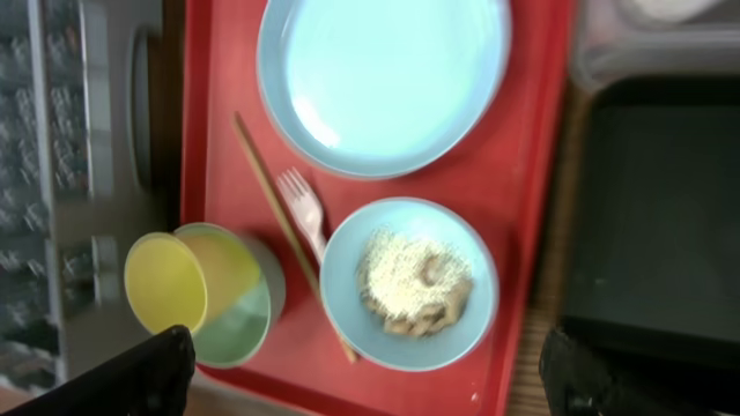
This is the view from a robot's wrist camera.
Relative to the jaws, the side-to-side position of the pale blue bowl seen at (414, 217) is 3.3 cm to the right.
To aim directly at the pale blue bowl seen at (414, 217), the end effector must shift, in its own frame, down.
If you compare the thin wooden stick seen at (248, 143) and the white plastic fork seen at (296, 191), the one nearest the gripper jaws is the white plastic fork.
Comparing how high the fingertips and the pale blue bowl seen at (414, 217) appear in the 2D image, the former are lower.
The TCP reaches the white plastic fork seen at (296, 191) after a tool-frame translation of 6.0 cm to the left, 4.7 cm down and 21.9 cm forward.
